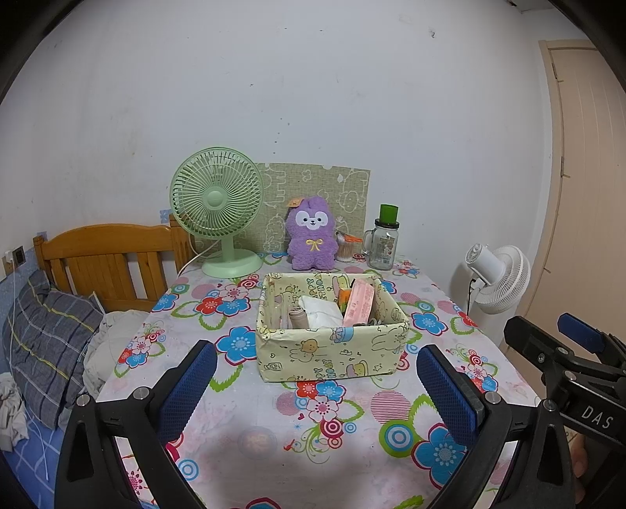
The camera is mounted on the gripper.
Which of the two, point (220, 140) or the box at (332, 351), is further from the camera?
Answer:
Point (220, 140).
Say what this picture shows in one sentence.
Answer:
A robot or hand-held gripper's view of a bedroom table with a floral cloth, holding a patterned fabric basket, a purple plush toy, a green fan and a bottle with a green lid.
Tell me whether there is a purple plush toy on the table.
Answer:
Yes, behind the basket.
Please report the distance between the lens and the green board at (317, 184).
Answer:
27.8 inches.
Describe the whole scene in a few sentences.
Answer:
A table covered with a colorful floral cloth stands against a white wall, with a basket of small items, a purple plush toy, a green fan and a clear bottle on it. To the left is a bed with a wooden headboard and a dark plaid pillow or bedding, and to the right are a white fan and a light-colored door. Black gripper parts with blue pads are visible in the foreground.
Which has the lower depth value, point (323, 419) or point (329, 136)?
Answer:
Point (323, 419).
